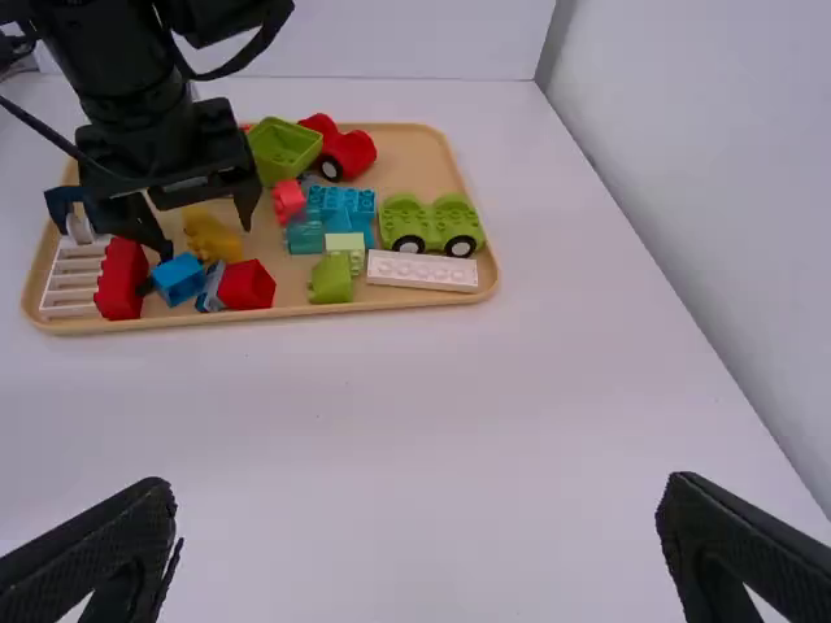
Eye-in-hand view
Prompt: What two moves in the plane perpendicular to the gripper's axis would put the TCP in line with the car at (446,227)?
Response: Right: 24 mm, then down: 56 mm

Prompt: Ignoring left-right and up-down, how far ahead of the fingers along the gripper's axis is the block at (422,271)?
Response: About 344 mm

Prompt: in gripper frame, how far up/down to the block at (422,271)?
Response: Down: 84 mm

